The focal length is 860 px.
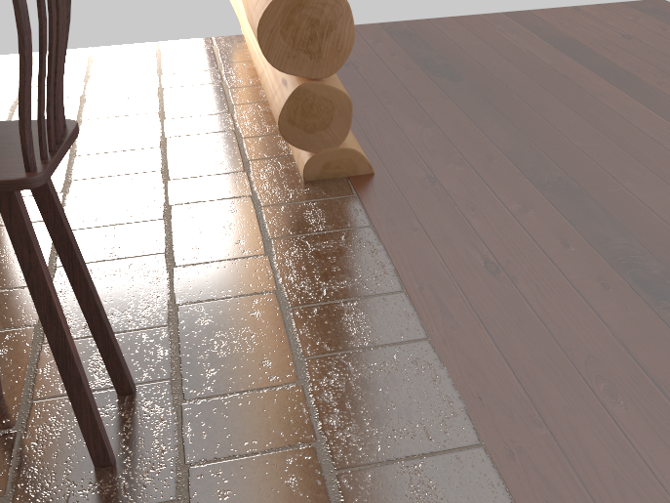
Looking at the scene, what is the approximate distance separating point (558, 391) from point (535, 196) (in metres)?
1.32

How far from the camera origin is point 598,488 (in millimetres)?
2185

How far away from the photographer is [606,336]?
2.76m

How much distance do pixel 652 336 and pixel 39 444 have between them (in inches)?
74.1

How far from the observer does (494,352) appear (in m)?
2.71

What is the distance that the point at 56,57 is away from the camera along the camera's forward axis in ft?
6.54

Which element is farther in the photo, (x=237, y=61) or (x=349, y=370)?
(x=237, y=61)

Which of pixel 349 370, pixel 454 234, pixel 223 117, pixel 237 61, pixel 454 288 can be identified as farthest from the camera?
pixel 237 61

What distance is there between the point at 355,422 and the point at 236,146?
2172mm

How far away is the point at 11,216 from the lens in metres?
2.05

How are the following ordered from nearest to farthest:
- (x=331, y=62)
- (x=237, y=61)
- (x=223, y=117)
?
(x=331, y=62)
(x=223, y=117)
(x=237, y=61)

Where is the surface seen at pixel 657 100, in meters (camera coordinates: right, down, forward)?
(1.76, -0.82, 4.64)

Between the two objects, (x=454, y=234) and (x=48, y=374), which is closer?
(x=48, y=374)

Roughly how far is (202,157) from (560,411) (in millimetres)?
2352

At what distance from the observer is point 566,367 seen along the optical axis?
263 centimetres

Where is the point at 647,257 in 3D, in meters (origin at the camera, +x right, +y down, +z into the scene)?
(1.16, 0.02, 3.18)

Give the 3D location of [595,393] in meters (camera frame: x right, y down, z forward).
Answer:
(0.76, 0.41, 2.51)

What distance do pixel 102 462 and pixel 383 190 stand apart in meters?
1.86

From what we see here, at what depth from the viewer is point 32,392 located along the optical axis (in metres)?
2.65

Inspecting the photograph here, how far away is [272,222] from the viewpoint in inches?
141

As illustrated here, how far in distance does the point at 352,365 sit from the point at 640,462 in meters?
0.89

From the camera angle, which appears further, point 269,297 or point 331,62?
point 331,62

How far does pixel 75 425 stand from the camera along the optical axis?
2.51 meters
